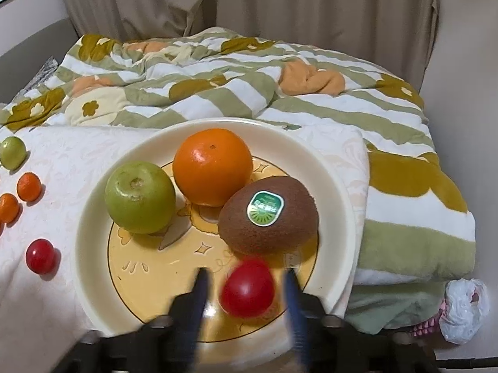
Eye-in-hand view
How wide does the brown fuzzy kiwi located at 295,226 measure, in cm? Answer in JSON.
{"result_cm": 6.1}
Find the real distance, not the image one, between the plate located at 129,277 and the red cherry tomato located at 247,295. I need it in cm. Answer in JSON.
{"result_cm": 9.3}
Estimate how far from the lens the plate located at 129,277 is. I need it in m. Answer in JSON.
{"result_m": 0.157}
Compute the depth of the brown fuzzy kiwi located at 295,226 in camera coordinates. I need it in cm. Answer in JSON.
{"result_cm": 13.4}
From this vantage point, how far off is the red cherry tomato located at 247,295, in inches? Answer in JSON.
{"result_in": 4.7}
